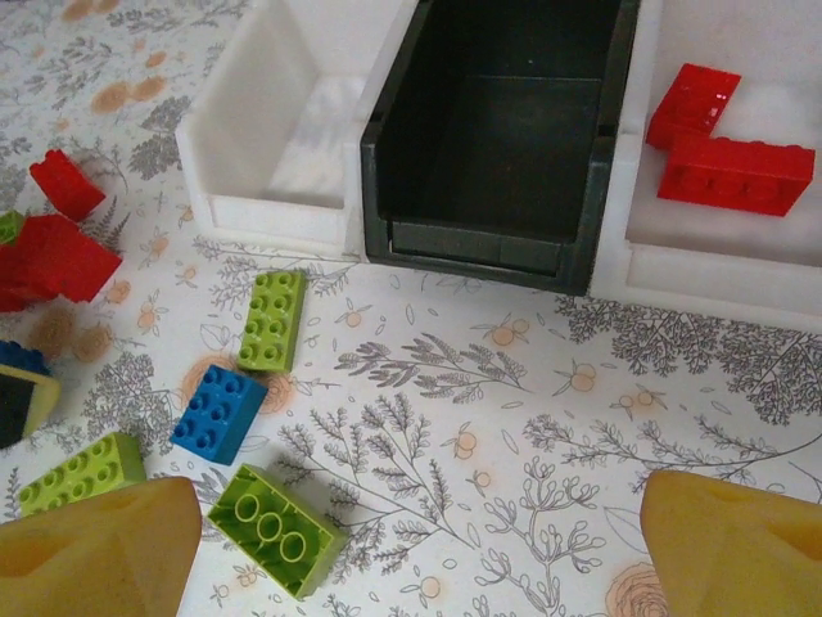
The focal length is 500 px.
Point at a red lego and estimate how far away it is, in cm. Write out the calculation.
Position in the image: (698, 97)
Endpoints: (668, 148), (712, 70)
Apparent size = √((712 - 668)² + (148 - 70)²) = 90 px
True size ≈ 5.0 cm
Distance = focal length · true size / apparent size = 500 · 5.0 / 90 = 27.8 cm
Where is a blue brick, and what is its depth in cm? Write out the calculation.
Position in the image: (212, 427)
Endpoints: (199, 454), (238, 376)
Apparent size = √((238 - 199)² + (454 - 376)²) = 87 px
True size ≈ 4.6 cm
Distance = focal length · true size / apparent size = 500 · 4.6 / 87 = 26.4 cm
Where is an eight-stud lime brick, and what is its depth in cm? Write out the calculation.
Position in the image: (270, 339)
Endpoints: (264, 371), (280, 272)
Apparent size = √((280 - 264)² + (371 - 272)²) = 100 px
True size ≈ 6.2 cm
Distance = focal length · true size / apparent size = 500 · 6.2 / 100 = 31.0 cm
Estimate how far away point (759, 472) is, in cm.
22.2
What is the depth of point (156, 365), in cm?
32.4
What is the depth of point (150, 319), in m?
0.341
